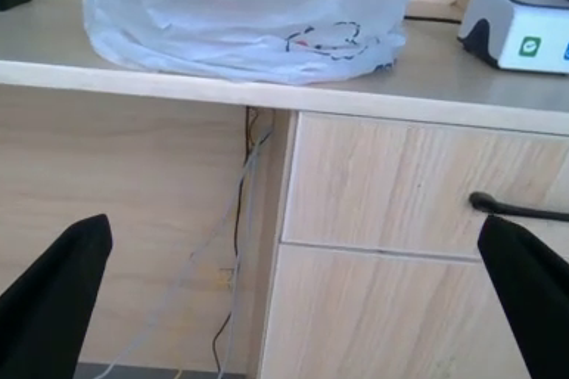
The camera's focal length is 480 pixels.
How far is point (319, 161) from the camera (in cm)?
39.3
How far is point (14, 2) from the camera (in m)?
0.49
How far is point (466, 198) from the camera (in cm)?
40.9
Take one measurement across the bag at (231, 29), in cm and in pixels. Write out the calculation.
Physical size ≈ 25.0 cm
Endpoints: (86, 29), (400, 29)
Apparent size = 400 − 86 = 314 px
